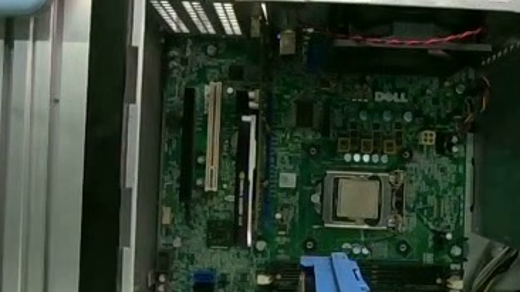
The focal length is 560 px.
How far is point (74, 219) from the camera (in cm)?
46.0
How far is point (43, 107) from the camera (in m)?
0.46
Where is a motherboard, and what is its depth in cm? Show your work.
Position in the image: (296, 158)
Opposite edges: (162, 186), (464, 197)
Span in pixels = sqrt((464 - 162)**2 + (197 - 186)**2) = 302 px
Actual span ~ 24.1 cm
Distance = focal length * actual span / span in pixels = 560 * 24.1 / 302 = 44.7 cm
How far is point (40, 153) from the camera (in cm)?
46.0
